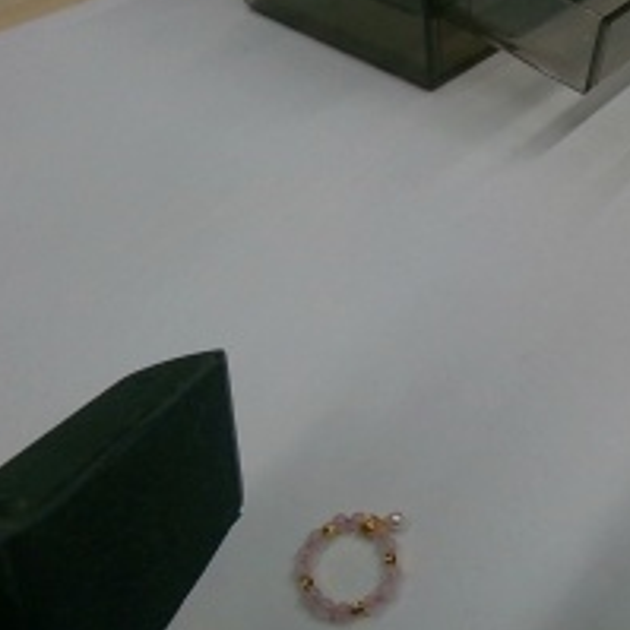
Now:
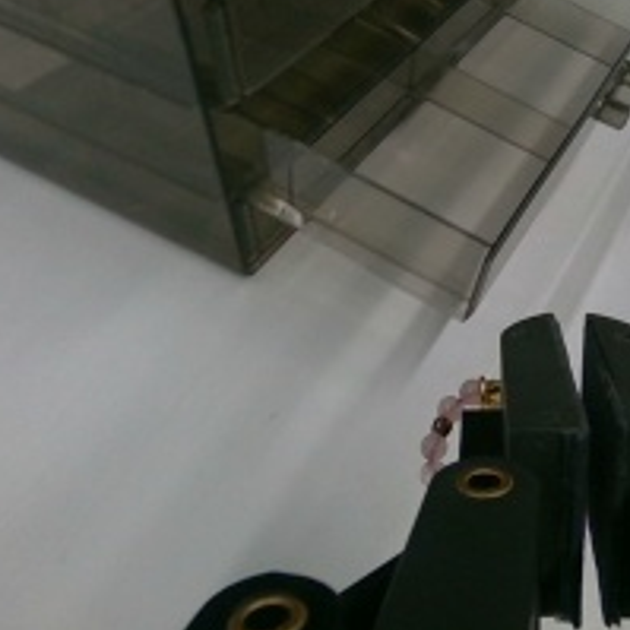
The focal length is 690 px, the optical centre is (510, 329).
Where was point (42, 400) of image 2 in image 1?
[291, 142]
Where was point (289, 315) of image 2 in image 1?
[457, 113]
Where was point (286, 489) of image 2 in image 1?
[444, 200]
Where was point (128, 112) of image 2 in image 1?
out of view
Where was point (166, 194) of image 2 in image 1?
[383, 22]
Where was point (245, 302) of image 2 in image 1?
[427, 104]
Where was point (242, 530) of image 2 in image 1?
[412, 217]
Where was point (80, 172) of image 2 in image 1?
[327, 19]
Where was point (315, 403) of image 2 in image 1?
[470, 159]
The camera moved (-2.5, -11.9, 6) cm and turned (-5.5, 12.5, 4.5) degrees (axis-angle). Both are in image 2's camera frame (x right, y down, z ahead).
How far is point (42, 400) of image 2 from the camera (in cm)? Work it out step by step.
Same point in image 1: (291, 142)
Lens distortion: small
With the camera's turn undone = (291, 142) rotated by (5.5, -12.5, -4.5) degrees = (79, 71)
Parallax in y = 71 - 400 = -329 px
Pixels from centre = 71 - 329 = -258 px
Depth = (focal length * move down - pixels from centre * move ahead) / parallax = (690 * (-11.9) - (-258) * 6) / (-329) = (-8211 - (-1548)) / (-329) = -6663 / (-329) = 20.3 cm
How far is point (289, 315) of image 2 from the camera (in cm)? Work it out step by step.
Same point in image 1: (457, 113)
Lens distortion: small
With the camera's turn undone = (457, 113) rotated by (5.5, -12.5, -4.5) degrees = (274, 37)
Parallax in y = 37 - 315 = -278 px
Pixels from centre = 37 - 329 = -292 px
Depth = (focal length * move down - pixels from centre * move ahead) / parallax = (690 * (-11.9) - (-292) * 6) / (-278) = (-8211 - (-1752)) / (-278) = -6459 / (-278) = 23.2 cm
